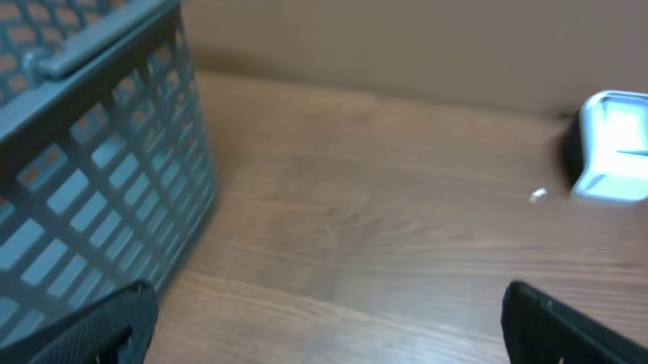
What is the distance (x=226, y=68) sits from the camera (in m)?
0.632

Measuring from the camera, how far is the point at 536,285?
14.67 inches

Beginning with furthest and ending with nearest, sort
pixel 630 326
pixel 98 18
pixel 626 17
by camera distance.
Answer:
1. pixel 626 17
2. pixel 630 326
3. pixel 98 18

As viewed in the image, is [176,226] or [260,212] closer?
[176,226]

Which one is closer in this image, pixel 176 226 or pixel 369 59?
pixel 176 226

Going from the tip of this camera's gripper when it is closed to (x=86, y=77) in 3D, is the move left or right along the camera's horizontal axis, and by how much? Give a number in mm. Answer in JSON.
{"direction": "left", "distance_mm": 124}

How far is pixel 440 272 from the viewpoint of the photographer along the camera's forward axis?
38.2 centimetres

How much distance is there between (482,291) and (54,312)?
0.387 metres

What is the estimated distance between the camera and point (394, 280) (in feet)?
1.237

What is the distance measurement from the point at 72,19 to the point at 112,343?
383 millimetres

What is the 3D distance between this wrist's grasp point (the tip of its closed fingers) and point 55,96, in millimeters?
162

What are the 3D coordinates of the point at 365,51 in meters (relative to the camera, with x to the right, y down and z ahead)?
(0.065, -0.218, 0.538)

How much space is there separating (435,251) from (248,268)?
0.226 metres

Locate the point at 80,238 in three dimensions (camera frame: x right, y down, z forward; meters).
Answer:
(-0.160, 0.036, 0.212)

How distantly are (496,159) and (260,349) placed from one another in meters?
0.414

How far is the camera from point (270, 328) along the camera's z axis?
1.135ft

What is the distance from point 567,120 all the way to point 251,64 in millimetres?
557

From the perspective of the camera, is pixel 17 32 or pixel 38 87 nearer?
pixel 38 87

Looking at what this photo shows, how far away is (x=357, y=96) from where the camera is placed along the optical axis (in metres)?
0.588

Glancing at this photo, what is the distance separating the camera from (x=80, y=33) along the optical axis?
17.3 centimetres

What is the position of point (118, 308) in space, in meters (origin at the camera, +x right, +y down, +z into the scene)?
(-0.048, 0.029, 0.076)

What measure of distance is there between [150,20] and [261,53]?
0.408 m

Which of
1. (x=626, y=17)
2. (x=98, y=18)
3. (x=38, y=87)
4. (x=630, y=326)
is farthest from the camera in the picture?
(x=626, y=17)

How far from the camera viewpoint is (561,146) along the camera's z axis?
507 mm

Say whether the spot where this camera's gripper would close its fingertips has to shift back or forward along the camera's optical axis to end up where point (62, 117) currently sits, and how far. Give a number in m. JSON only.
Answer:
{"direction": "forward", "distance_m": 0.072}

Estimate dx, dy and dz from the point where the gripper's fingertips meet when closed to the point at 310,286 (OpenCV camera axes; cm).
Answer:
(-1.6, 8.3, 27.8)

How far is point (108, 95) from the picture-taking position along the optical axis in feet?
0.643
